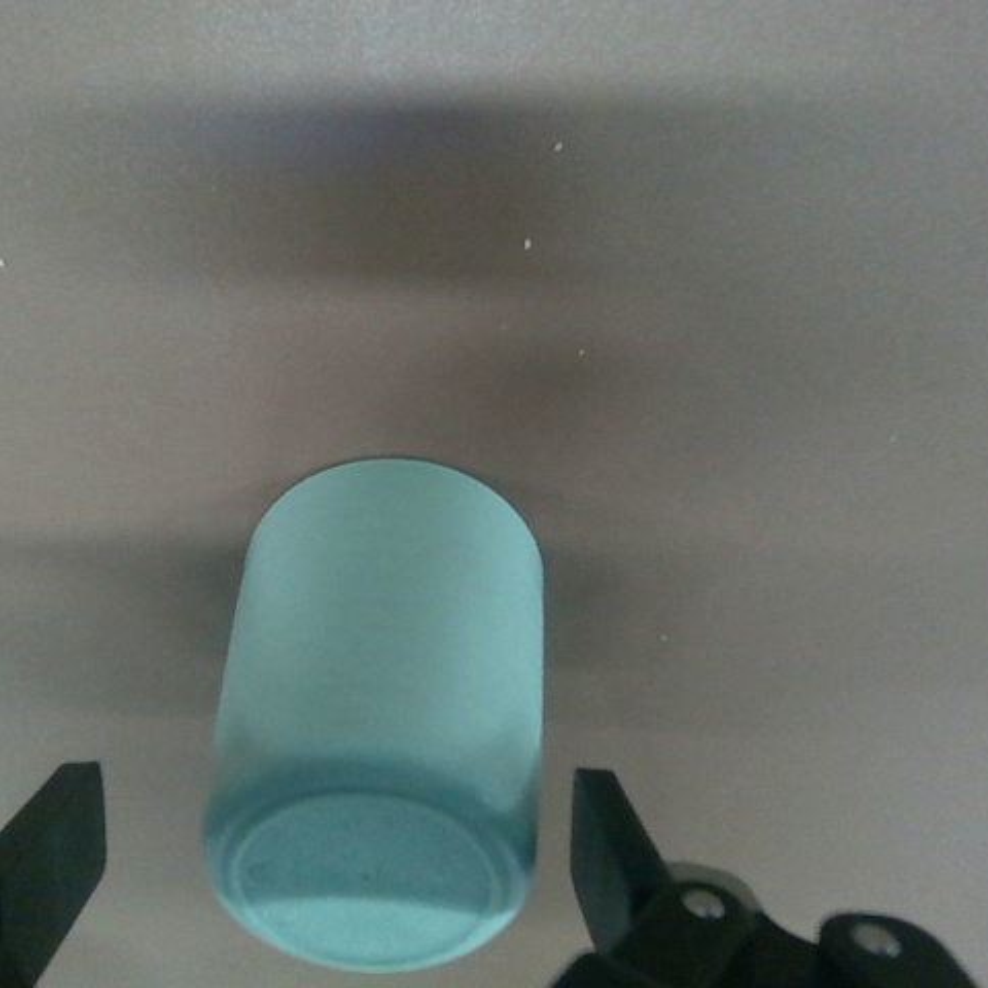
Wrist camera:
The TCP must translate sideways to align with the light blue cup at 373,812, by 0.007 m right.
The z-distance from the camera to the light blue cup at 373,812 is 0.121 m.
